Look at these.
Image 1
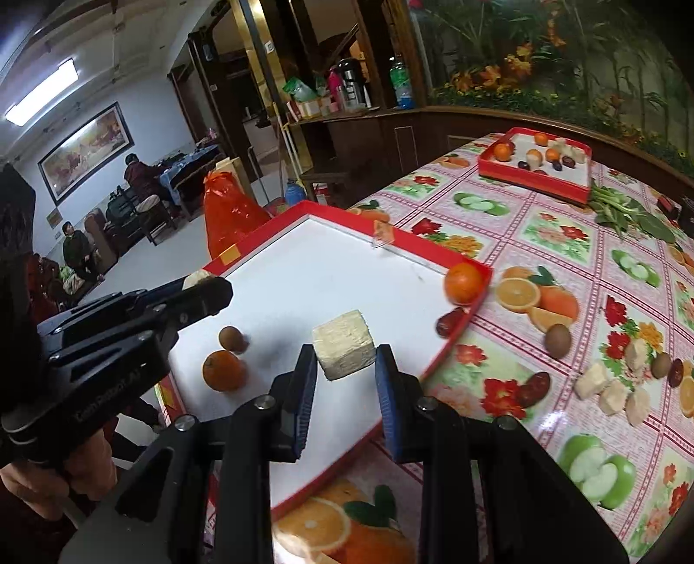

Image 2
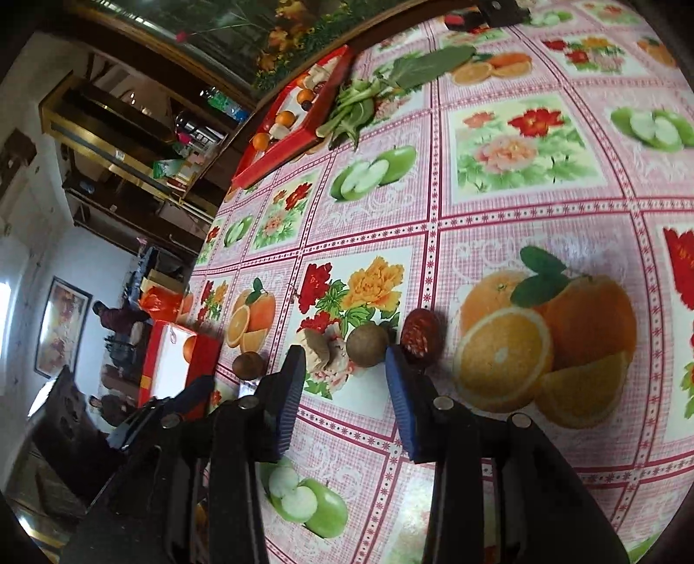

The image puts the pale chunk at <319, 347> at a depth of 15 cm.
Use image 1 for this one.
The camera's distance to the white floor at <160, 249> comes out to 267 cm.
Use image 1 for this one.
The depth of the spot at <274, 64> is 145 cm.
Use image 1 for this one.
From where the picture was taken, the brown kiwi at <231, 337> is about 21 cm away.
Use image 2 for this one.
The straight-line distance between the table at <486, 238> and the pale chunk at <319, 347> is 11 cm.
